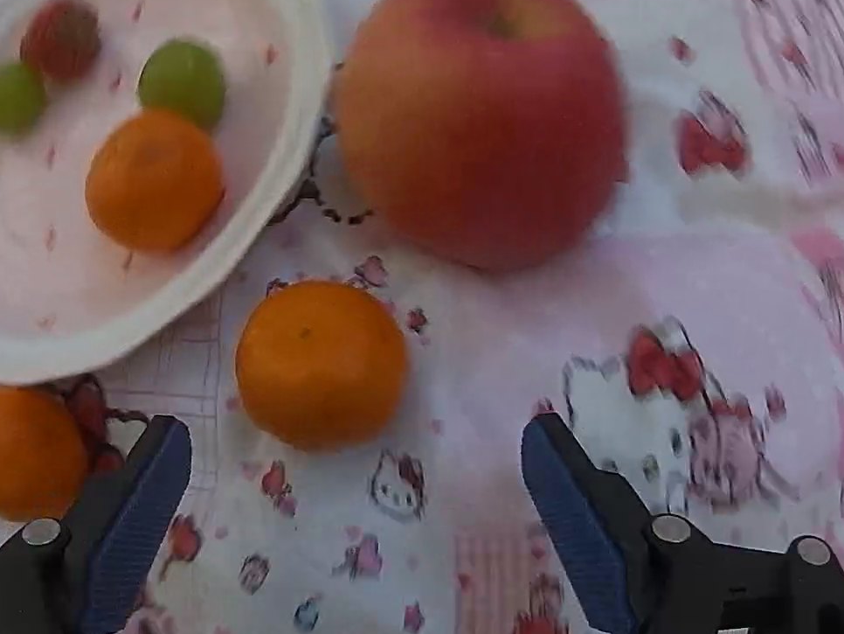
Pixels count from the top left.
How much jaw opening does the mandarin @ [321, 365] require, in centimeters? Probably around 4.3 cm.
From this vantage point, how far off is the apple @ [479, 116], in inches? Around 4.2 in.
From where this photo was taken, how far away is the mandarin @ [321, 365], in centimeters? The depth is 12.2 cm.
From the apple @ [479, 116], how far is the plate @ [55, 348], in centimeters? Approximately 13.5 cm.
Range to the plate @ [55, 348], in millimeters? The plate @ [55, 348] sits about 145 mm away.
